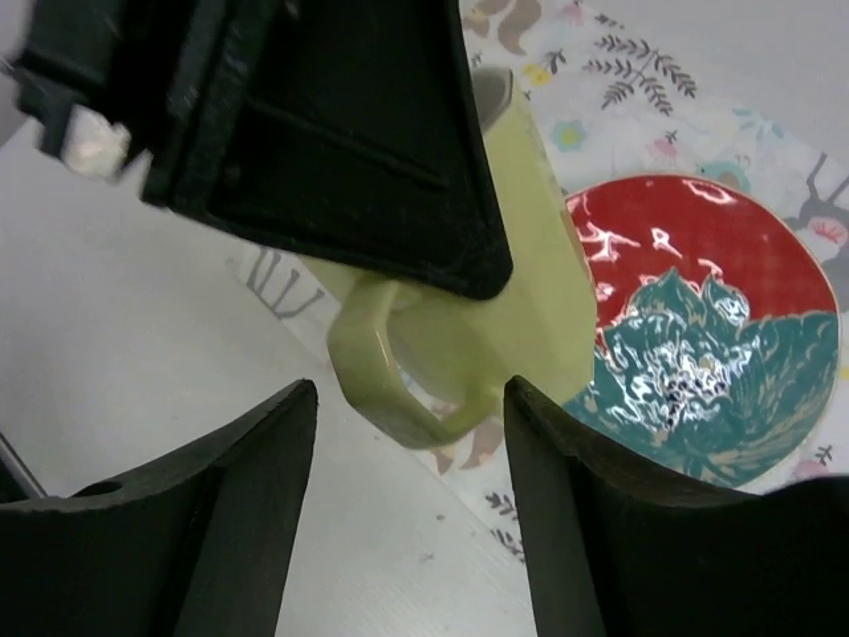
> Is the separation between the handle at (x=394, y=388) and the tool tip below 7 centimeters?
Yes
